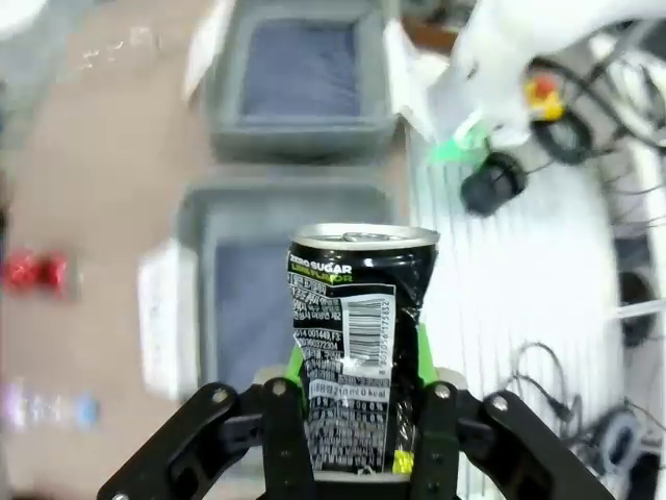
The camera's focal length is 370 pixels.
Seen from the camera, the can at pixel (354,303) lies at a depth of 11.3 cm.
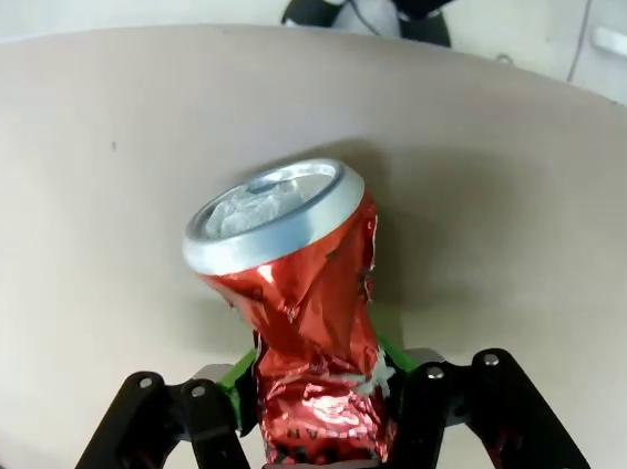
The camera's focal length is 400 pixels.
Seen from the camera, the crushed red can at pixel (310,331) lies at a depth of 9.9 cm.
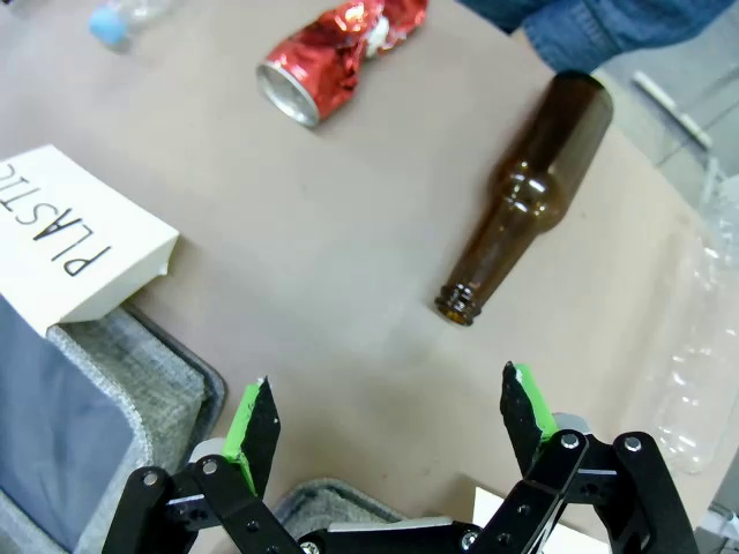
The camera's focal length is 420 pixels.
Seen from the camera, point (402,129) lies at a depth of 25.8 cm.
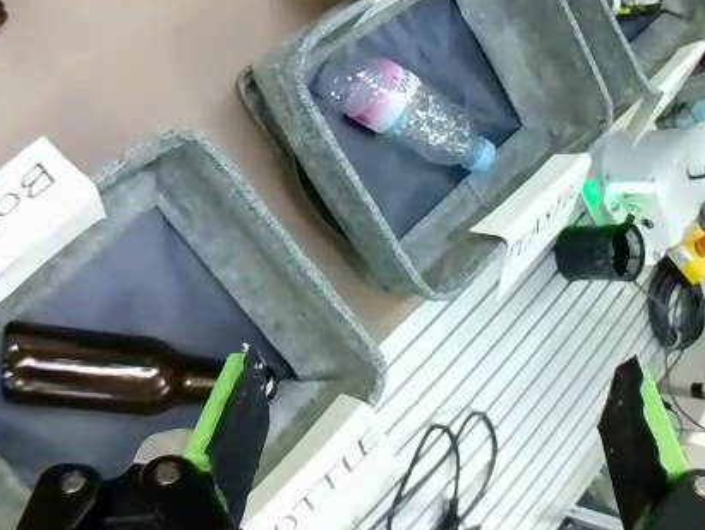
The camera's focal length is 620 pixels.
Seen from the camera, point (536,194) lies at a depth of 52.8 cm.
